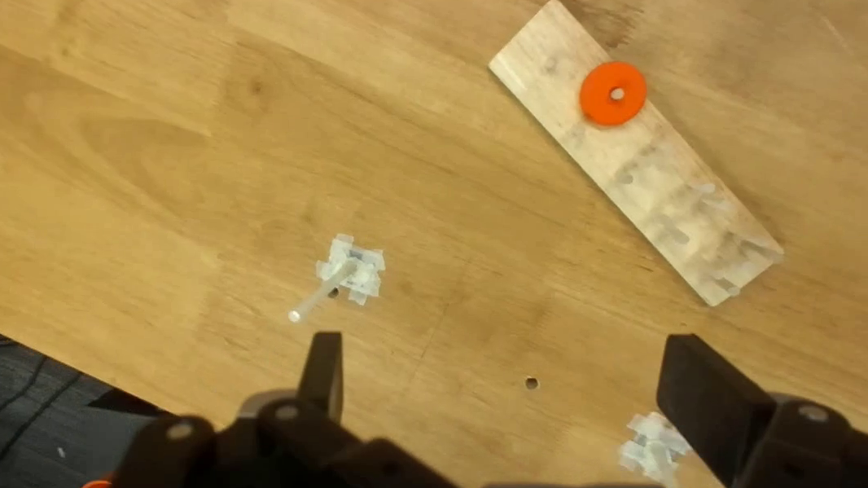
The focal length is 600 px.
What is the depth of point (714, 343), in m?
0.406
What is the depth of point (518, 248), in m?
0.409
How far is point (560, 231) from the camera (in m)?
0.402
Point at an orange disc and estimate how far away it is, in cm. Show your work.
Position in the image: (611, 97)
Edge pixels: (580, 93), (646, 93)
Size in pixels = 646 − 580 = 66 px
Real size ≈ 3.8 cm
Depth = focal length × real size ÷ size in pixels = 600 × 3.8 ÷ 66 = 34.5 cm
